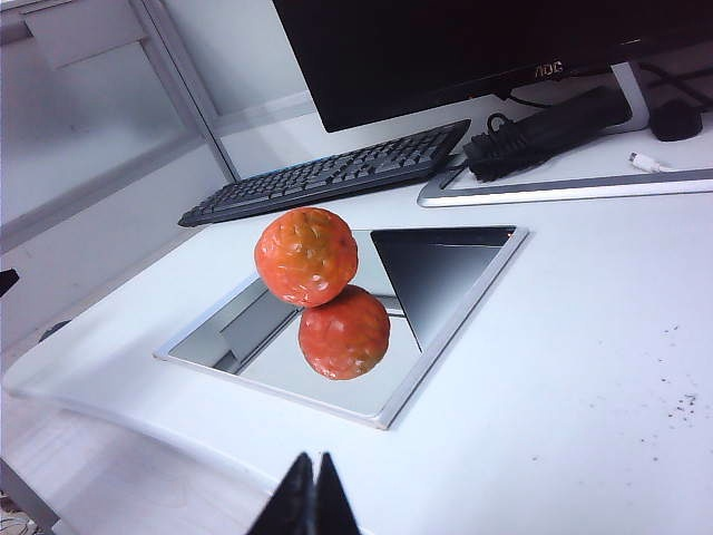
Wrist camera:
<question>Compare the depth of the orange at (306, 254) and the spot at (432, 205). Which is farther?
1) the spot at (432, 205) 2) the orange at (306, 254)</question>
<answer>1</answer>
<question>From the camera, how far is the spot at (646, 181)?
1) 36.6 centimetres 2) 18.3 centimetres</question>
<answer>1</answer>
<question>Does the spot at (223, 252) or the spot at (599, 125) sit farther from the camera?
1) the spot at (599, 125) 2) the spot at (223, 252)</question>
<answer>2</answer>
<question>Please determine whether the spot at (106, 159) is closer to the camera than the spot at (217, 348).
1) No 2) Yes</question>
<answer>1</answer>
